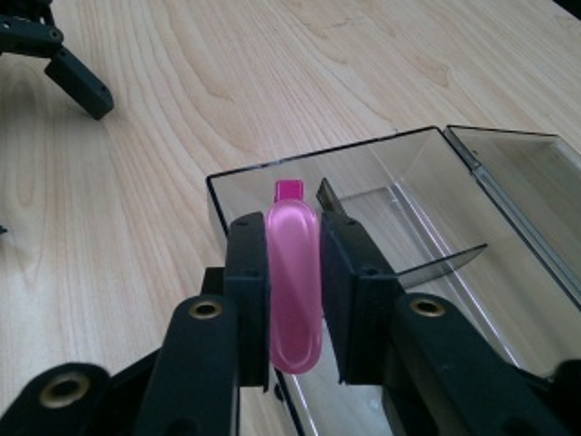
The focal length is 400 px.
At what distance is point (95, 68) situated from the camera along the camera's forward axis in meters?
0.26

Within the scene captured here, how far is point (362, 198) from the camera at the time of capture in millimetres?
233

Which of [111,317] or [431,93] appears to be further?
[431,93]

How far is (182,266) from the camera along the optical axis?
0.20m

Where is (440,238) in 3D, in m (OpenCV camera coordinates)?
(0.083, 0.012, 0.226)

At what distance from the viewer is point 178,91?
0.862 feet

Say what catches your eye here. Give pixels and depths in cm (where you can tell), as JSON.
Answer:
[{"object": "clear compartment box", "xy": [420, 209]}, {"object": "pale wood-grain table", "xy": [175, 82], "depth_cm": 26.7}, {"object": "pink clip", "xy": [293, 273], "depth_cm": 9.3}]

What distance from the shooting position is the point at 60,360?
0.16 metres

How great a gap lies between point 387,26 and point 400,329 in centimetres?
33.3

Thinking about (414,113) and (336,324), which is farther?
(414,113)

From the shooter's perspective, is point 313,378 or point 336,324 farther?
point 313,378

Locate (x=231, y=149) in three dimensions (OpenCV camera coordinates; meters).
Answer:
(-0.037, -0.042, 0.241)

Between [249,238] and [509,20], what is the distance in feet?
1.31

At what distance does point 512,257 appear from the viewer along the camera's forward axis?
19.4 centimetres

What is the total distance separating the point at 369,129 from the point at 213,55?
0.13 metres

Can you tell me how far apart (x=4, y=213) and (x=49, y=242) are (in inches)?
1.28

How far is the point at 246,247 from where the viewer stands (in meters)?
0.08

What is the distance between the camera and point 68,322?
0.562 ft
